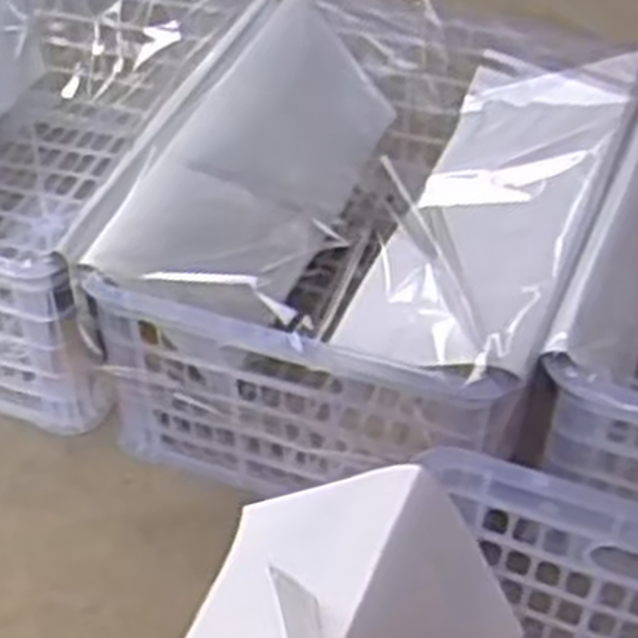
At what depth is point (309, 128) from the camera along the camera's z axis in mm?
999

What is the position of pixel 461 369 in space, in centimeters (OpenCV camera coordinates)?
(8.5, 3.1, 68.9)

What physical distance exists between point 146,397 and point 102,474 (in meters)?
0.086

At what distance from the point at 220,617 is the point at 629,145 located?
0.469 metres

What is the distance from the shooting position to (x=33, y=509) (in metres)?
0.843

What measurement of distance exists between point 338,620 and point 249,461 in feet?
0.968

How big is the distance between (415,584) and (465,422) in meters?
0.157

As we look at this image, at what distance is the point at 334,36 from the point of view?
1.048m

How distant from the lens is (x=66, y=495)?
853mm

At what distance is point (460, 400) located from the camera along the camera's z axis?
702 mm

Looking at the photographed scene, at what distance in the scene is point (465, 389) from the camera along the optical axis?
693mm

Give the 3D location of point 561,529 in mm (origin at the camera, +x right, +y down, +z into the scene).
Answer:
(137, 120, 647)

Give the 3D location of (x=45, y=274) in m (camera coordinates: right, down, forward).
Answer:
(-0.192, -0.031, 0.786)

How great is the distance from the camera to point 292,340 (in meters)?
0.715

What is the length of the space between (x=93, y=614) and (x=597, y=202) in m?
0.456

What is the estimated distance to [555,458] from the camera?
75.4cm

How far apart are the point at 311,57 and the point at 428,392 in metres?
0.431

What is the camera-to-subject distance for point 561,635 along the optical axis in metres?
0.706
